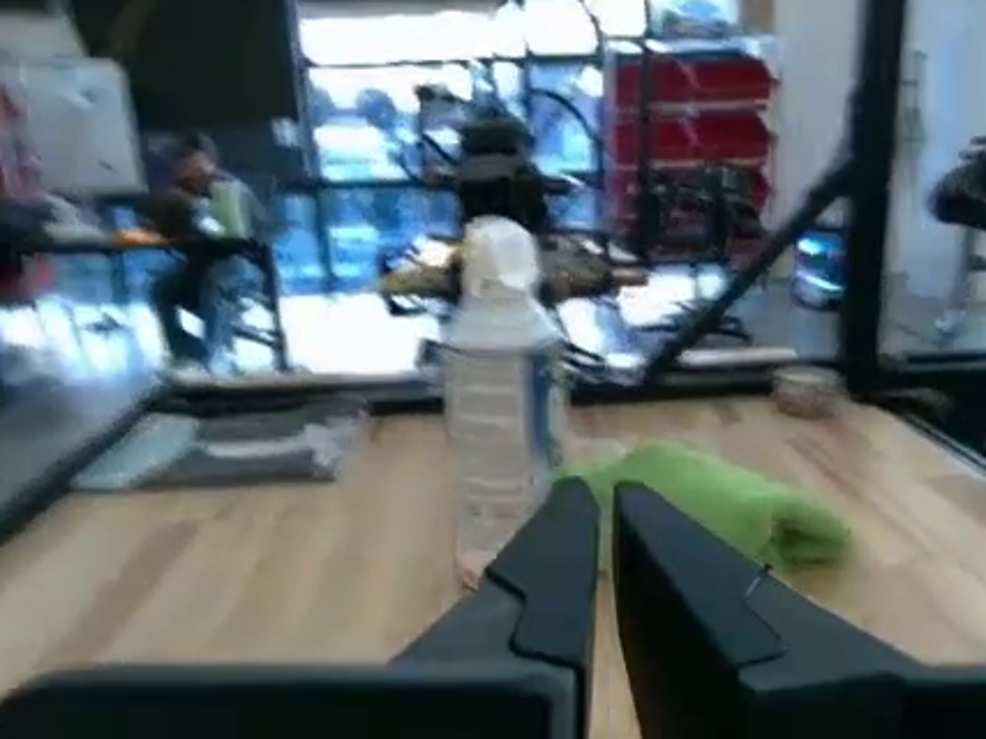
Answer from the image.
* **camera depth of the cloth at x=781, y=530 (cm):** 44.5
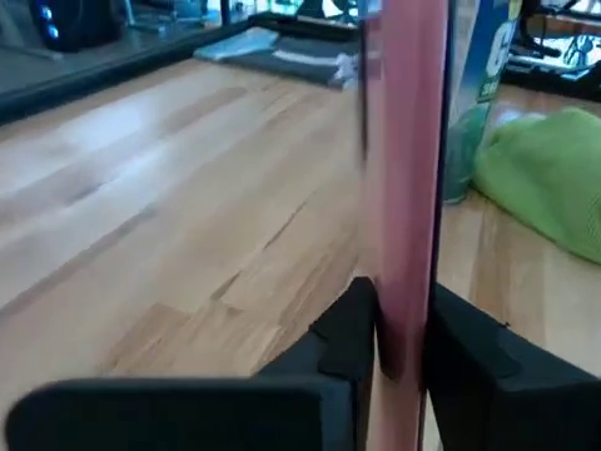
* **camera depth of the cloth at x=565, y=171 (cm):** 27.3
